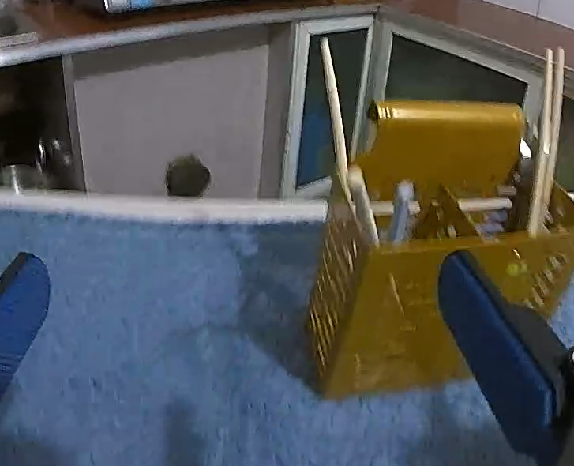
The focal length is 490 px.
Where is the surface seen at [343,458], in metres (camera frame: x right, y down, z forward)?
(0.035, 0.135, 0.267)

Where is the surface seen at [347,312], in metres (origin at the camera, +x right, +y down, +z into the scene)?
(0.031, 0.042, 0.253)

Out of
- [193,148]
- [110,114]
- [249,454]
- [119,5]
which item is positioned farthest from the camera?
[193,148]

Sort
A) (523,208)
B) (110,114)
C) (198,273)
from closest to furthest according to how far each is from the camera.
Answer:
1. (523,208)
2. (198,273)
3. (110,114)

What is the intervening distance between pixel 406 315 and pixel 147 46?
36.26 inches

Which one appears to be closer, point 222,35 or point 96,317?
point 96,317

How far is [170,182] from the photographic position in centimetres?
123.6

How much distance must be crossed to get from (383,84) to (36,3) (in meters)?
1.019

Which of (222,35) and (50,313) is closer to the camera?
(50,313)

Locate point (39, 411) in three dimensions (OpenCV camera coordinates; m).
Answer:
(-0.145, 0.117, 0.259)

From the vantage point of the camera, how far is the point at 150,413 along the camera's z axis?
0.904ft

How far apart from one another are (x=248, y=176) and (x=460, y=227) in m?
1.177

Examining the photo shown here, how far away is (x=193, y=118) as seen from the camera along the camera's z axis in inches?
46.33

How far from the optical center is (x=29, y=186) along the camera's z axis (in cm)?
110.7

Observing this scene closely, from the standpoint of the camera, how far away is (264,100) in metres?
1.306

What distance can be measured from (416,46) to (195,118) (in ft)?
2.116

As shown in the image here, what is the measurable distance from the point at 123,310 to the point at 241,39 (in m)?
0.959

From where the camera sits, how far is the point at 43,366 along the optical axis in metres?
0.285

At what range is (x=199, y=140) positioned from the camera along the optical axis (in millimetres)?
1229

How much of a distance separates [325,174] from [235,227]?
1177 millimetres

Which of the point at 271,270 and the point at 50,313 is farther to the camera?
the point at 271,270

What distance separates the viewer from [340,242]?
0.881 feet

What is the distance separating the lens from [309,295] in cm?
37.3
